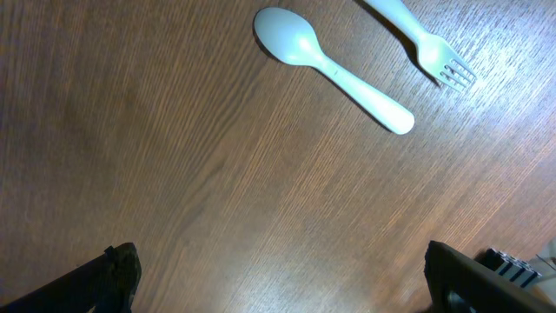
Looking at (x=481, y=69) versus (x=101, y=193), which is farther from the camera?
(x=101, y=193)

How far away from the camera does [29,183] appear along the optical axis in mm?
253

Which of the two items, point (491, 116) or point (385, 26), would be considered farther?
point (491, 116)

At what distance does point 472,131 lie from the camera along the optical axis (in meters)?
0.261

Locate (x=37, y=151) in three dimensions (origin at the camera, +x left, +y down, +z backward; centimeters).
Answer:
(20.6, -0.3, -24.1)

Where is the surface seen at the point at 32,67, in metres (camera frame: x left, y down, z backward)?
(0.187, -0.068, -0.215)

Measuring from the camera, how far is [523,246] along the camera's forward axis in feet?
1.065

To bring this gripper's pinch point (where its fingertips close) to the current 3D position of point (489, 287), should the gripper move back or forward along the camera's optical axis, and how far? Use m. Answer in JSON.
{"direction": "back", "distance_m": 0.028}

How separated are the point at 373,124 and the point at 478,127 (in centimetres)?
10.1

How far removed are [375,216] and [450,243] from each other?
0.102m

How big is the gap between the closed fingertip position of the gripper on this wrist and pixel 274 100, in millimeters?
164

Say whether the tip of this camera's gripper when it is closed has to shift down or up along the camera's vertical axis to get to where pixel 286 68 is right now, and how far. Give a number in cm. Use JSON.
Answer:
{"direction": "up", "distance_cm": 10.5}

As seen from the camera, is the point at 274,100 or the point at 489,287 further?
the point at 274,100

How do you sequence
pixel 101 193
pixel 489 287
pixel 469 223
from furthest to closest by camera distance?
pixel 469 223
pixel 101 193
pixel 489 287

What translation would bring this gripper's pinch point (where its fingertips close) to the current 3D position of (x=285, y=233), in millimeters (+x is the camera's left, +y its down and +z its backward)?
(-10, 46, -198)

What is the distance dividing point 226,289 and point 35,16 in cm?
30.3

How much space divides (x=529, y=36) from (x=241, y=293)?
36.8 cm

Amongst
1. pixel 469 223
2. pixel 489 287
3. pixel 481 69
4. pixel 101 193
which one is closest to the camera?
pixel 489 287

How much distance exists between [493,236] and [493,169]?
0.090m

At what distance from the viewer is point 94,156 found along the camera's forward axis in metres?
0.246

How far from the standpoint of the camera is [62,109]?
0.750 feet

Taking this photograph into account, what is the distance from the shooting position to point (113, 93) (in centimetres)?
22.6

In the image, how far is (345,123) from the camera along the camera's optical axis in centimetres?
24.9

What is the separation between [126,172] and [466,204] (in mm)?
341

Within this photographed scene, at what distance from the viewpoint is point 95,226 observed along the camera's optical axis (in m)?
0.274

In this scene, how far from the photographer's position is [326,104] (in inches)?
9.50

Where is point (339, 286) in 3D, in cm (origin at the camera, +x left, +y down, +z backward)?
(-7.5, 15.4, -33.0)
